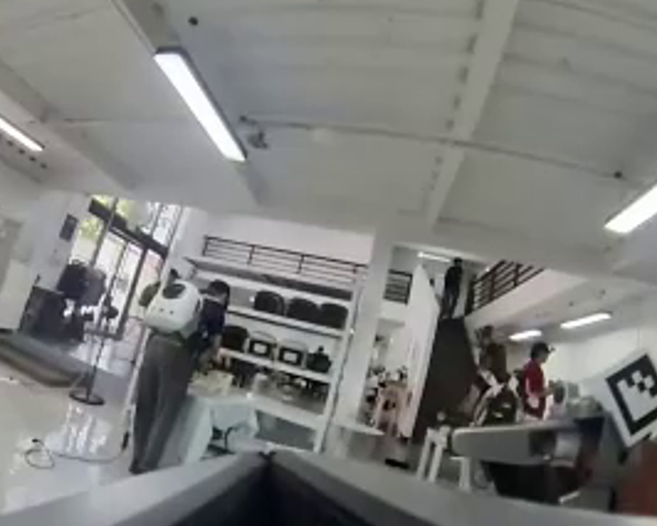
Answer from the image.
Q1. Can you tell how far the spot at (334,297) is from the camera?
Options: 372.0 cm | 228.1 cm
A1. 372.0 cm

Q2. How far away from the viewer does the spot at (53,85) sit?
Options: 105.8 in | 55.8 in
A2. 105.8 in

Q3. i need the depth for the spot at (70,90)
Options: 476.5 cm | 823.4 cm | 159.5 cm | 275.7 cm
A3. 275.7 cm

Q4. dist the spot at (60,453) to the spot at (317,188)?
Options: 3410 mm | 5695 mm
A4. 3410 mm

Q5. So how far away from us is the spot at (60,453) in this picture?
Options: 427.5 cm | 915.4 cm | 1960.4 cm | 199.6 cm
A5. 199.6 cm

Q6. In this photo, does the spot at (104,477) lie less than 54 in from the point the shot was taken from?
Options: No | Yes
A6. No

